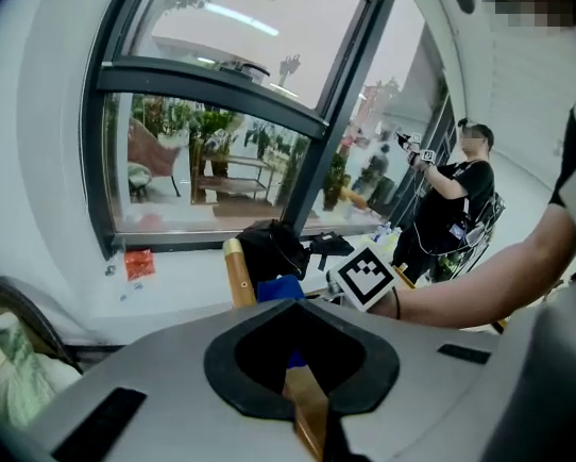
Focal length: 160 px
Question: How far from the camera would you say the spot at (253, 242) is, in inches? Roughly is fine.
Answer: 26 in

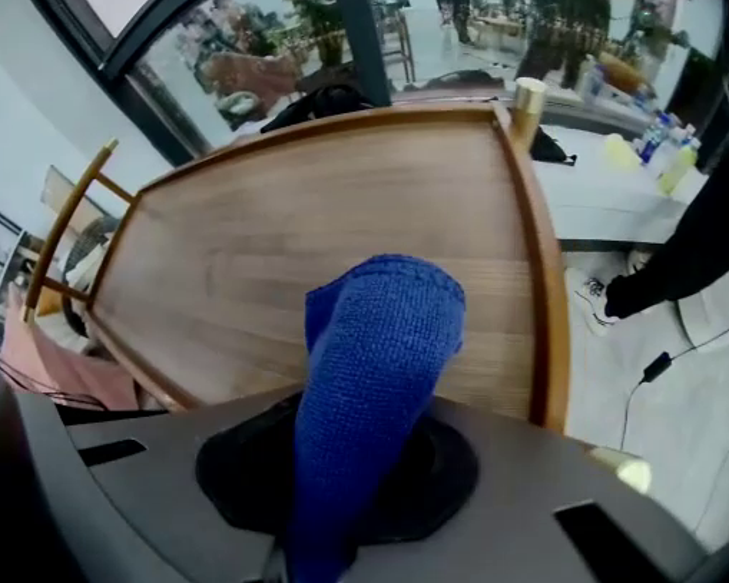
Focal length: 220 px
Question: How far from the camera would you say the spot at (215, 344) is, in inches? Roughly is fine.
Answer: 6 in

